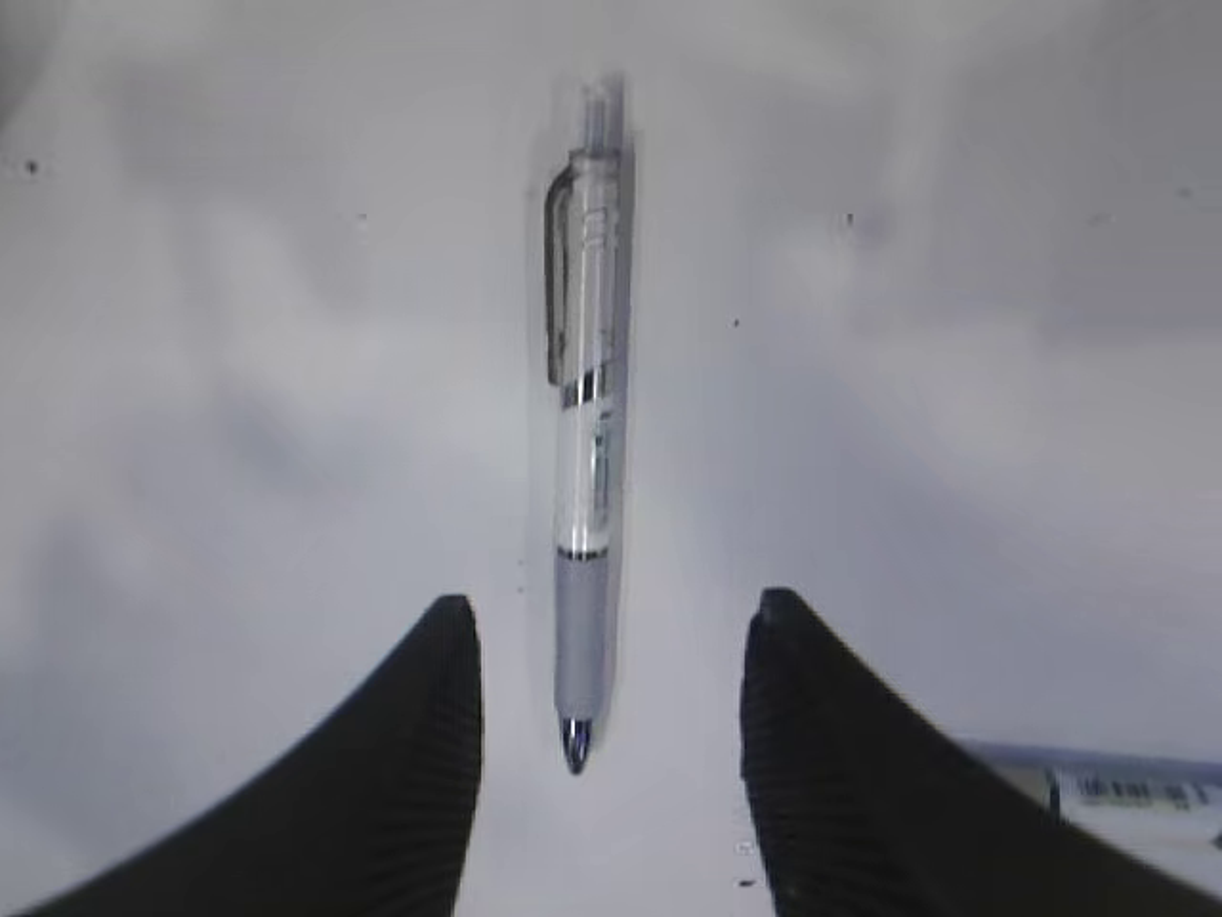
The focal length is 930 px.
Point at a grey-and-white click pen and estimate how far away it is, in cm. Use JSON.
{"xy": [587, 430], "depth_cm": 20.5}
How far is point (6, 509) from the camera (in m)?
0.241
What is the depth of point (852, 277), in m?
0.193
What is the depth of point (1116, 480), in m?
0.193
